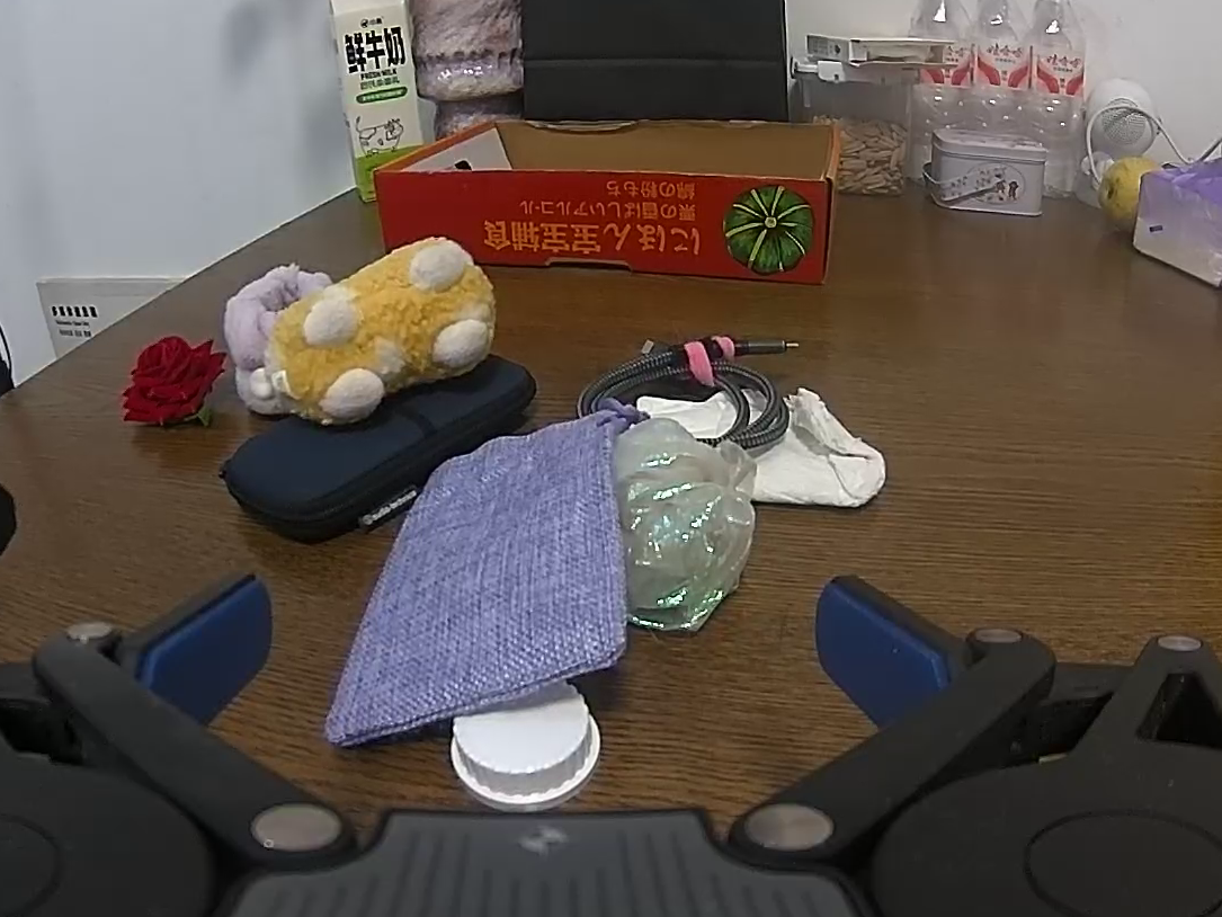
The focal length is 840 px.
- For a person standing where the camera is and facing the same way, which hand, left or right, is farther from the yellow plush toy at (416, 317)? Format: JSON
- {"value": "right"}
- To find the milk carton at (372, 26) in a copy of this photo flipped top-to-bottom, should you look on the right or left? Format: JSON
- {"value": "left"}
